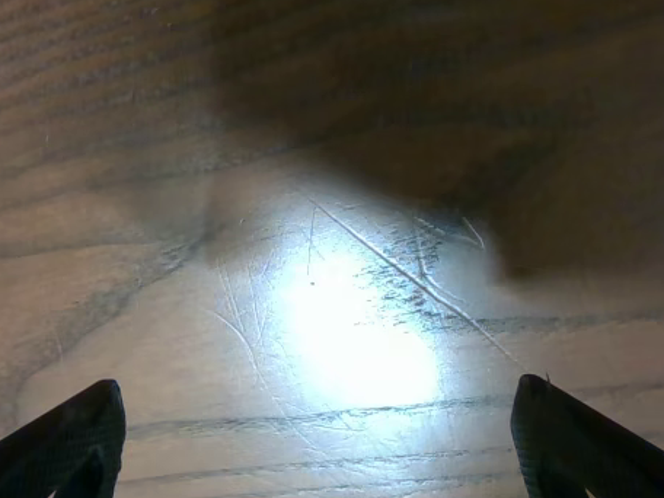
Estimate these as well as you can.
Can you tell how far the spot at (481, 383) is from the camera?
0.130 meters
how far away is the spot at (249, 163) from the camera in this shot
0.113 meters
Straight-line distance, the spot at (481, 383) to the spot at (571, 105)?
0.074 meters
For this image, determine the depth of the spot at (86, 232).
0.124 meters
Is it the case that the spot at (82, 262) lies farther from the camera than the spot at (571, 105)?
yes
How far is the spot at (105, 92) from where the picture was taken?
0.109 meters
